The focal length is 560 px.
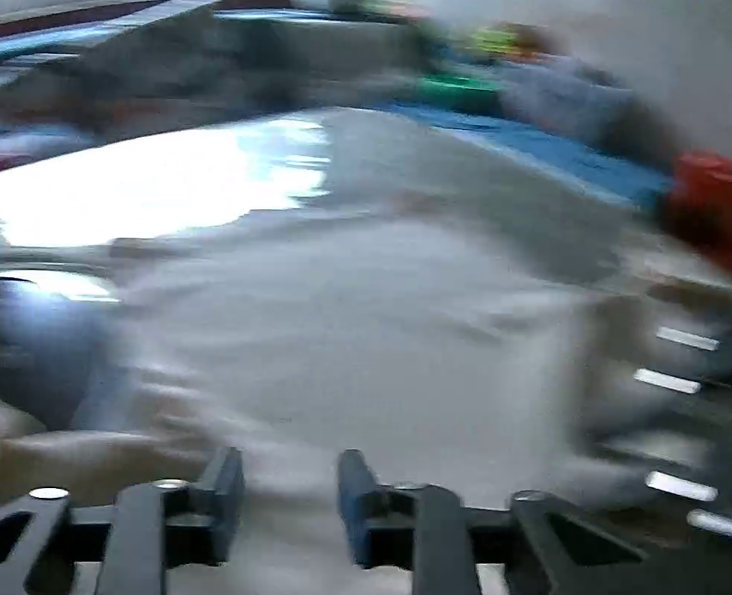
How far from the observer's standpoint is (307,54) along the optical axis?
6.968 ft

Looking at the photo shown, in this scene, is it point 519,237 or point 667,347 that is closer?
point 667,347

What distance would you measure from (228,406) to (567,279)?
0.277 metres

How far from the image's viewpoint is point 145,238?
0.399m

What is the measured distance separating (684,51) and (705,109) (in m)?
0.235

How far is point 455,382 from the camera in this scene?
0.290m

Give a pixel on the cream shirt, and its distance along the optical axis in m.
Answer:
[361, 325], 0.323 m

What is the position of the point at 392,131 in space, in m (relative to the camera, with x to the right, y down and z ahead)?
(0.038, -0.214, 0.699)

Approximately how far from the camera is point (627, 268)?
0.439 m

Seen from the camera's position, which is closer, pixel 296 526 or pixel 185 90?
pixel 296 526

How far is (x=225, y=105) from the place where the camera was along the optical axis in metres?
1.885

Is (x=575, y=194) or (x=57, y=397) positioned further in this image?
(x=575, y=194)

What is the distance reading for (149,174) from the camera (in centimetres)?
51.6

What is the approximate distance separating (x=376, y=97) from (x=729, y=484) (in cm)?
213.6

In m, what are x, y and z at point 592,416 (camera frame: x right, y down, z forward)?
(0.122, 0.061, 0.274)

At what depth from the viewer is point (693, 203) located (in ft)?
5.317

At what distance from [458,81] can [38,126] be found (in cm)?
166.8

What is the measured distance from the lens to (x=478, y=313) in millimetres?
347
